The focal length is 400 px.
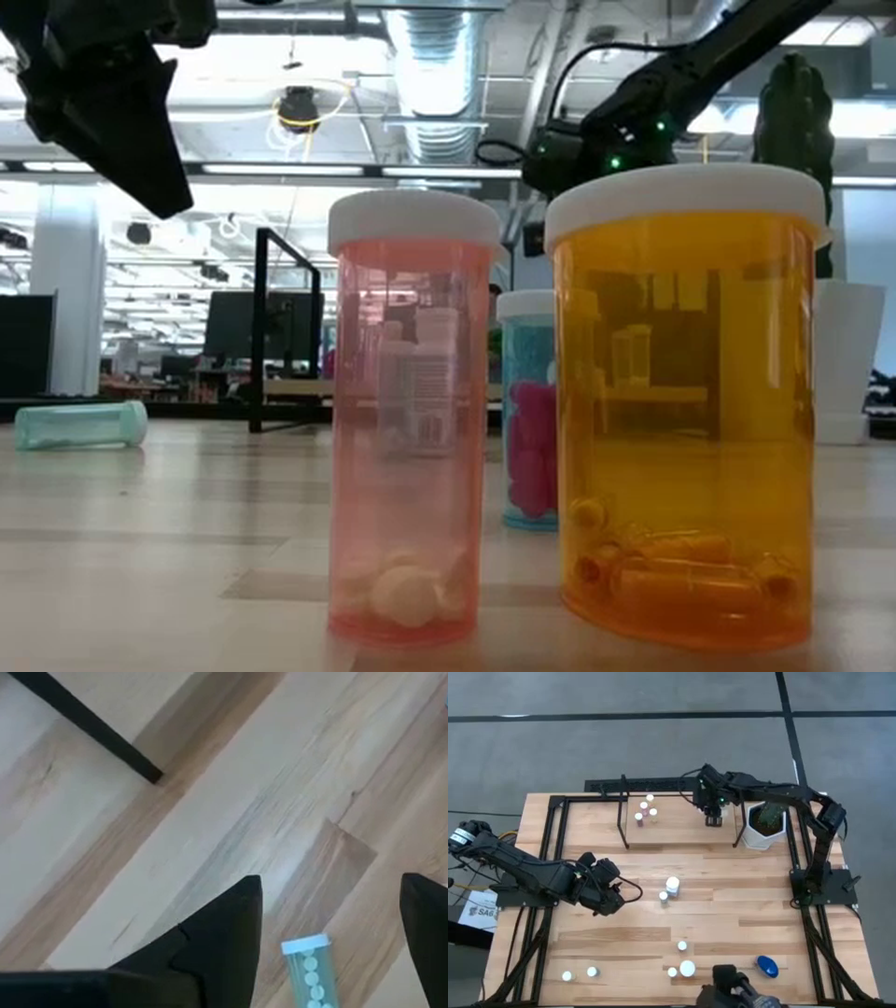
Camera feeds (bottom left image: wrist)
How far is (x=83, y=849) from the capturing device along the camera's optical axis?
0.302 metres

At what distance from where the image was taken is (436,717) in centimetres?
25.0

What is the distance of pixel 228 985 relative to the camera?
2.94 inches

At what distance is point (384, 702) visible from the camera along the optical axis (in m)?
0.264

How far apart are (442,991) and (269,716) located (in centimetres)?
24.2

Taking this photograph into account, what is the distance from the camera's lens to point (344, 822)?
251mm

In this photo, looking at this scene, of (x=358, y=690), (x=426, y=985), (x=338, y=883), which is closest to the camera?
(x=426, y=985)

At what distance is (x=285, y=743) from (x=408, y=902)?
0.202m

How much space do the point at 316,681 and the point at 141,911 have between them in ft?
0.662

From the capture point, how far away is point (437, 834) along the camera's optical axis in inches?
9.14

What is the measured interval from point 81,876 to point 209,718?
14.3 centimetres

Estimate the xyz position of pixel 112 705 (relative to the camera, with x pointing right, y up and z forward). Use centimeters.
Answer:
(-6.9, 8.6, 26.9)

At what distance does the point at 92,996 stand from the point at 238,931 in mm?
43

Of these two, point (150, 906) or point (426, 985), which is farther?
point (150, 906)

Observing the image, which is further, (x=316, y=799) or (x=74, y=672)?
(x=74, y=672)

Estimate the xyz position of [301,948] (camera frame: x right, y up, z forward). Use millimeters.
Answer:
(42, -59, 216)

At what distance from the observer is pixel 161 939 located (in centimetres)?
7.3

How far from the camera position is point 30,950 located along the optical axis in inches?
11.58

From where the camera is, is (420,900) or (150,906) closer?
(420,900)

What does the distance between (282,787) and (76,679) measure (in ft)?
0.507

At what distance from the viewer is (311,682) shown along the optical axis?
28.4cm

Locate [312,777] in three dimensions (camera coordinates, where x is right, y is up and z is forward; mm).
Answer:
(61, 42, 266)

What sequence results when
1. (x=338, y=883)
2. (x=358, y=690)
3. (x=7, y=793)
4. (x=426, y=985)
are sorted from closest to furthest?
(x=426, y=985) → (x=338, y=883) → (x=358, y=690) → (x=7, y=793)
